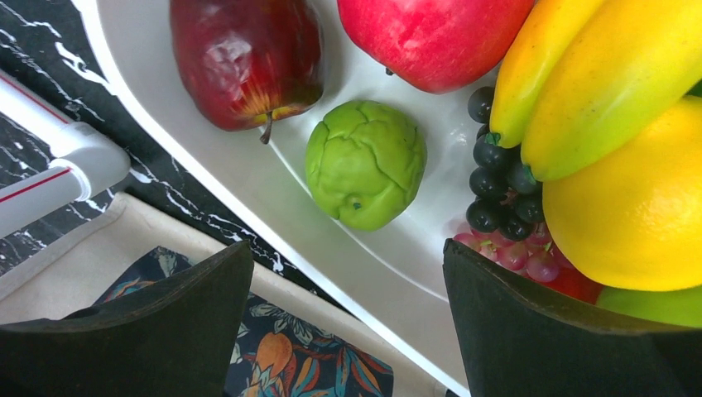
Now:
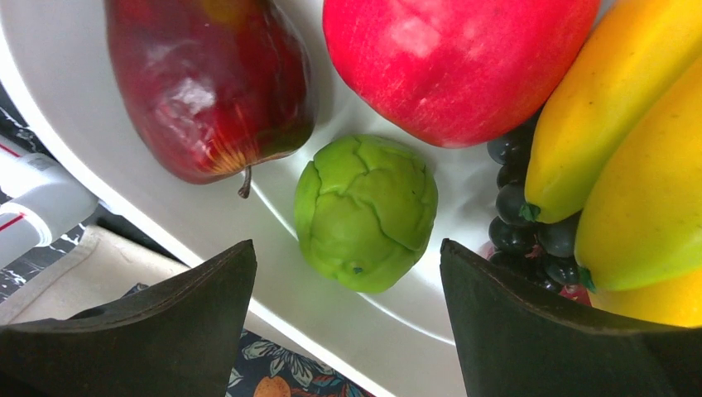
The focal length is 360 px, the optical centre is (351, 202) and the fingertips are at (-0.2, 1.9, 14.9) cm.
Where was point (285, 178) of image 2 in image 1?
[298, 140]
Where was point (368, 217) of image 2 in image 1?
[367, 155]
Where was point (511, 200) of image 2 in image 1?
[485, 146]
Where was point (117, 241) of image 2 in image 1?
[142, 208]
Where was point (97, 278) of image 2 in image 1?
[123, 238]
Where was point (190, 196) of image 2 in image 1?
[221, 145]
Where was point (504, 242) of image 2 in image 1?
[482, 189]
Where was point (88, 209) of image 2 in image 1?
[123, 173]
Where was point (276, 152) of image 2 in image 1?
[294, 103]
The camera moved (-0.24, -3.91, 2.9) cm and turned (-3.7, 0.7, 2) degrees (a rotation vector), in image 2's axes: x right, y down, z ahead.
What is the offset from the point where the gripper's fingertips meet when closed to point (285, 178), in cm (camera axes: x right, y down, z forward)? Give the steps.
In image 1: (298, 140)
Lens distortion: small
Corrected for the turn = (298, 140) rotated by (3.7, -0.7, -2) degrees = (290, 118)
Parallax in y = 118 − 178 = -60 px
Pixels from centre = 118 − 202 = -84 px
Depth = (focal length × move down − pixels from centre × move ahead) ÷ parallax = (360 × (-3.91) − (-84) × 2.9) ÷ (-60) = (-1407.6 − (-243.6)) ÷ (-60) = -1164 ÷ (-60) = 19.4 cm
Right of the camera = (x − centre x) × depth ÷ focal length = (285 − 351) × 19.4 ÷ 360 = -3.6 cm
Down from the camera = (y − centre y) × depth ÷ focal length = (178 − 202) × 19.4 ÷ 360 = -1.3 cm
Offset = (right, down, depth) − fingertips = (-3.6, -1.3, 19.4) − (-0.2, 1.9, 14.9) = (-3.4, -3.2, 4.5) cm
Would the fingertips close on that exact spot? no
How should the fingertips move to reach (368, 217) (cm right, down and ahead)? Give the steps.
In image 1: (367, 155)
Lens distortion: small
Corrected for the turn = (367, 155) rotated by (3.7, -0.7, -2) degrees = (361, 131)
Parallax in y = 131 − 217 = -86 px
Pixels from centre = 131 − 202 = -71 px
Depth = (focal length × move down − pixels from centre × move ahead) ÷ parallax = (360 × (-3.91) − (-71) × 2.9) ÷ (-86) = (-1407.6 − (-205.9)) ÷ (-86) = -1201.7 ÷ (-86) = 14.0 cm
Right of the camera = (x − centre x) × depth ÷ focal length = (368 − 351) × 14.0 ÷ 360 = 0.7 cm
Down from the camera = (y − centre y) × depth ÷ focal length = (217 − 202) × 14.0 ÷ 360 = 0.6 cm
Offset = (right, down, depth) − fingertips = (0.7, 0.6, 14.0) − (-0.2, 1.9, 14.9) = (0.9, -1.3, -0.9) cm
Would the fingertips close on that exact spot? maybe
